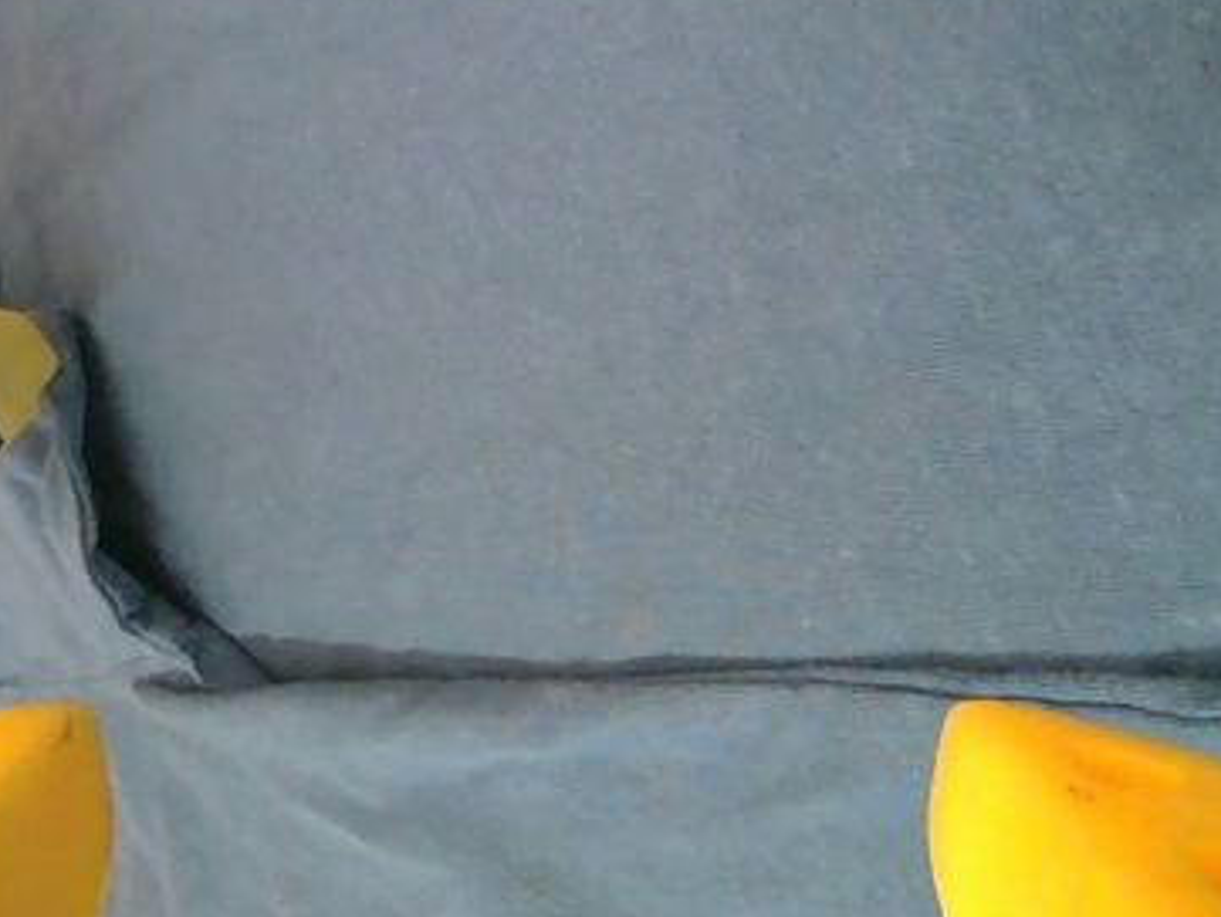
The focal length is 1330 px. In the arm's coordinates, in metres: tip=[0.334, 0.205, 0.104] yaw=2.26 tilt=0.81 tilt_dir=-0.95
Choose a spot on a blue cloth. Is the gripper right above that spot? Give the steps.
Blue cloth: pixel (752, 89)
Spot straight below the gripper: (1070, 373)
Offset right in the picture ≈ -0.045 m
Offset up in the picture ≈ 0.024 m
Picture right, in the arm's axes = (cos(yaw), sin(yaw)) = (cos(2.26), sin(2.26)) = (-0.636, 0.772)
Picture up, in the arm's axes = (-sin(yaw), cos(yaw)) = (-0.772, -0.636)
Move = offset right × picture right + offset up × picture up = -0.045 × (-0.636, 0.772) + 0.024 × (-0.772, -0.636) = (0.010, -0.050) m
Goal = tip + move = (0.334, 0.205) + (0.010, -0.050) = (0.344, 0.155) m
Length of the move = √(0.010² + (-0.050)²) = 0.051 m
Lined up (within 0.02 m)? 0.051 ≥ 0.02, so no
